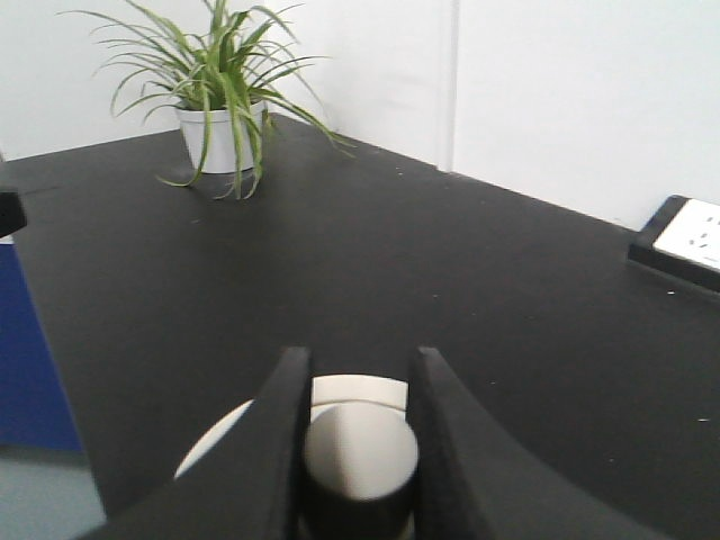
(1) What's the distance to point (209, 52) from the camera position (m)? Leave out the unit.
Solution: 1.03
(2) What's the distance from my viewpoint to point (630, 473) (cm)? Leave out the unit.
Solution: 44
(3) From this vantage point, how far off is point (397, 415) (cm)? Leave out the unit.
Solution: 11
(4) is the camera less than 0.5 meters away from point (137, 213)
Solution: No.
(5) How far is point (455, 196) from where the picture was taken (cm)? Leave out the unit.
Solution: 98
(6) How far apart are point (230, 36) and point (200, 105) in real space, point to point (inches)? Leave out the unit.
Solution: 7
